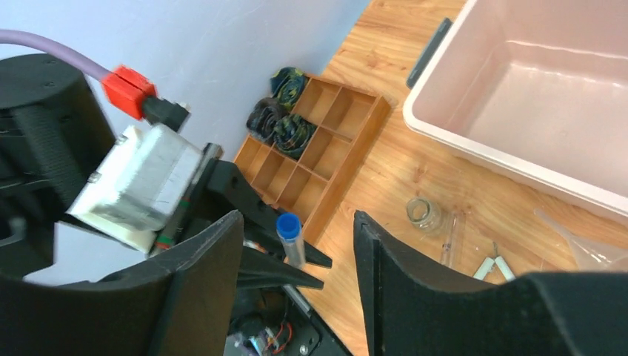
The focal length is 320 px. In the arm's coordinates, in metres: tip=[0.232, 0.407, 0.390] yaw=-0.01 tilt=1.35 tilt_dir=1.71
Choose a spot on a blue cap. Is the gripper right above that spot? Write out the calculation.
Blue cap: at (289, 224)
Spot straight below the gripper: (457, 287)
Gap right in the image ≈ -0.020 m
Gap up in the image ≈ 0.005 m
Image right, in the arm's axes = (cos(yaw), sin(yaw)) = (cos(-0.01), sin(-0.01)) = (1.000, -0.010)
Image up, in the arm's axes = (-sin(yaw), cos(yaw)) = (0.010, 1.000)
Move = gap right * image right + gap up * image up = -0.020 * (1.000, -0.010) + 0.005 * (0.010, 1.000) = (-0.020, 0.005) m
Target = tip + move = (0.232, 0.407) + (-0.020, 0.005) = (0.212, 0.412) m
Distance to move = sqrt((-0.020)^2 + 0.005^2) = 0.021 m
Lined up (within 0.02 m)? 0.021 >= 0.02, so no
